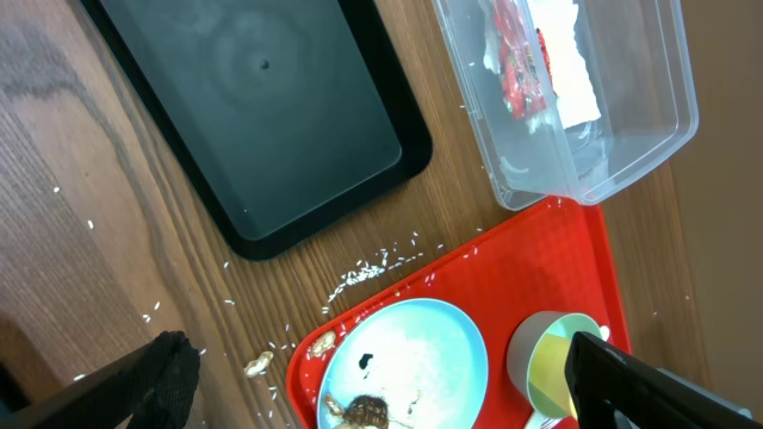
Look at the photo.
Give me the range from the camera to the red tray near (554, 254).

46 cm

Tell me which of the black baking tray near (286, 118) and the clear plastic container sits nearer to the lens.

The black baking tray

